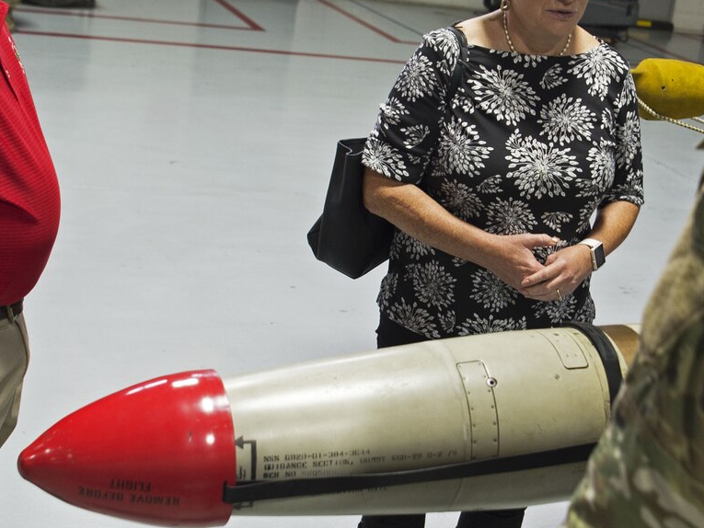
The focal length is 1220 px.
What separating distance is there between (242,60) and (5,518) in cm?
676

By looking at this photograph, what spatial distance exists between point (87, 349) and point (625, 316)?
219 centimetres

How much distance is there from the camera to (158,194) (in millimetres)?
6183

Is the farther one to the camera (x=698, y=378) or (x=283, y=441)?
(x=283, y=441)

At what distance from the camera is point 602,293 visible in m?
5.45

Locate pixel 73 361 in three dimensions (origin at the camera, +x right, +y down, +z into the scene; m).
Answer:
(-0.92, 0.33, 4.33)

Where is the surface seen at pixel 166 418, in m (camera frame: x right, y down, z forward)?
(-0.32, 0.28, 2.26)

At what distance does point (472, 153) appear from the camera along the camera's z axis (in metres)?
2.50

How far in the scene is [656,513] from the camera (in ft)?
4.06

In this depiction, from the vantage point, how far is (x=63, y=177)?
627 centimetres

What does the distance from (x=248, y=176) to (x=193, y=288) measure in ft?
5.72

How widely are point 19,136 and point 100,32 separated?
27.5 feet

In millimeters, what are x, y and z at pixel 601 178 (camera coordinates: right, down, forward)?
(534, -183, 2575)

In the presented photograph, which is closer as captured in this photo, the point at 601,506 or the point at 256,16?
the point at 601,506

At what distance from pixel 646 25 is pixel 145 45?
26.9 feet

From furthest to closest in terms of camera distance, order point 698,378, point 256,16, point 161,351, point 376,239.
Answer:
point 256,16, point 161,351, point 376,239, point 698,378

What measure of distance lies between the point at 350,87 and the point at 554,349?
704cm

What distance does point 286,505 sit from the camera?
7.51 ft

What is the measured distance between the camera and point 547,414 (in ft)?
7.80

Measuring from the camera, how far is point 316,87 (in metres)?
9.16

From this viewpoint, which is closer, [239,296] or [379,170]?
[379,170]

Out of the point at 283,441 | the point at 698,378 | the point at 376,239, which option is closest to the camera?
the point at 698,378

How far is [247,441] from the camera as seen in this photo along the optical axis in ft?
7.37
